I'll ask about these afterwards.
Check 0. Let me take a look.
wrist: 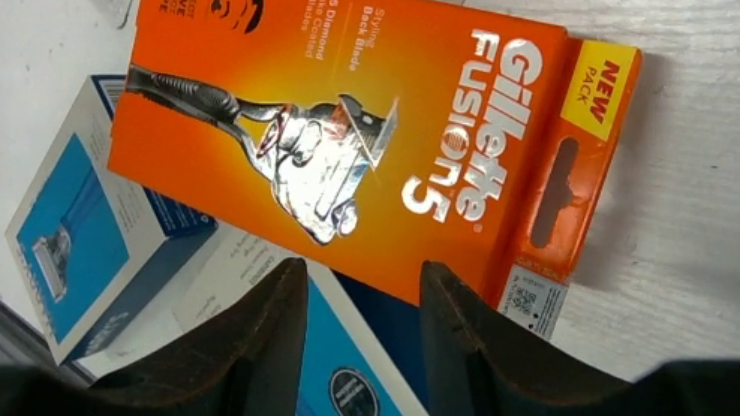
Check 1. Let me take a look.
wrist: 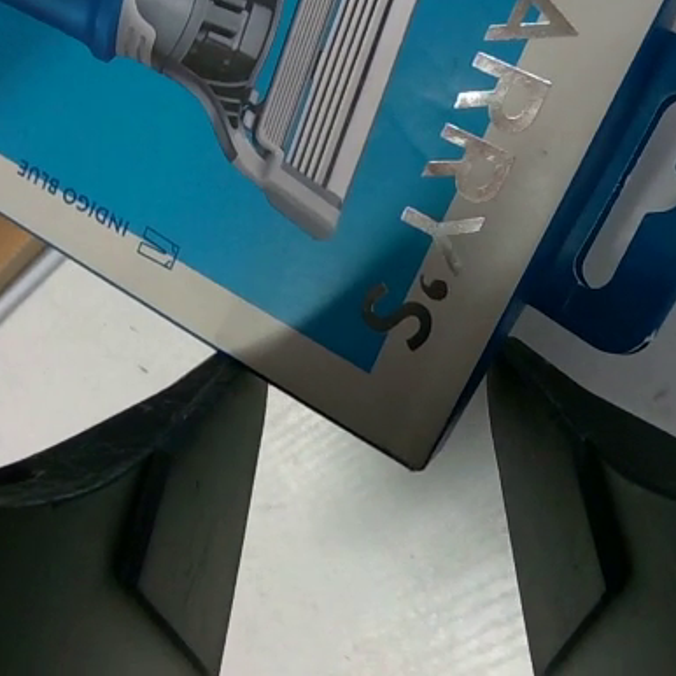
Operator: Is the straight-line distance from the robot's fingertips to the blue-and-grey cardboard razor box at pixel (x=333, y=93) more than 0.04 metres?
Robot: yes
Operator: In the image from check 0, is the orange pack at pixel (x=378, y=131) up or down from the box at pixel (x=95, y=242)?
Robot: up
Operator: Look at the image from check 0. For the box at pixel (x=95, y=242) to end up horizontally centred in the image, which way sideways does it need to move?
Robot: right
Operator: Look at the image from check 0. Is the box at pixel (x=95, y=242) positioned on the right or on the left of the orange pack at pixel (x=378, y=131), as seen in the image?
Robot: left
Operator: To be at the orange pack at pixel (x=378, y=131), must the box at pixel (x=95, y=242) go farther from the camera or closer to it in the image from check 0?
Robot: closer
